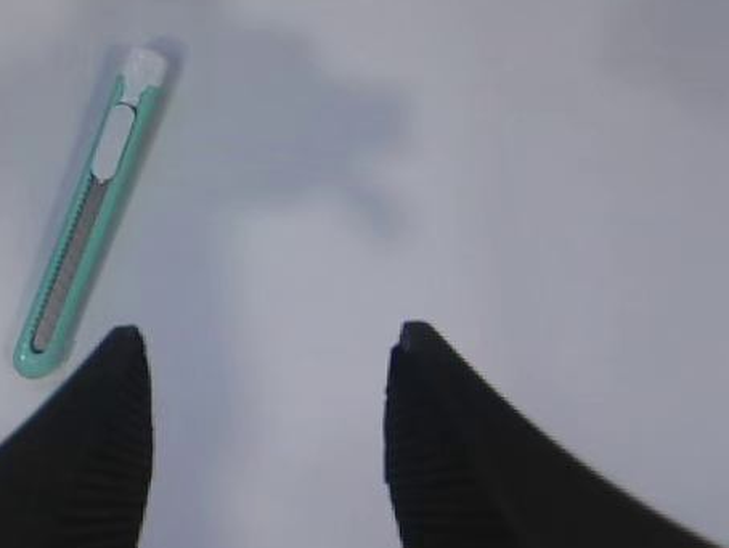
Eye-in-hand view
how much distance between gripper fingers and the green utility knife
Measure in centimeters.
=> Around 18.0 cm.
